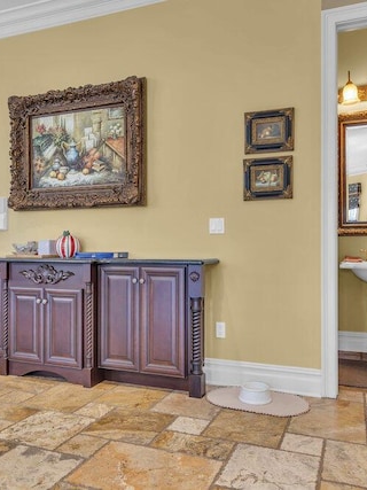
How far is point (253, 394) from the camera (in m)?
2.811
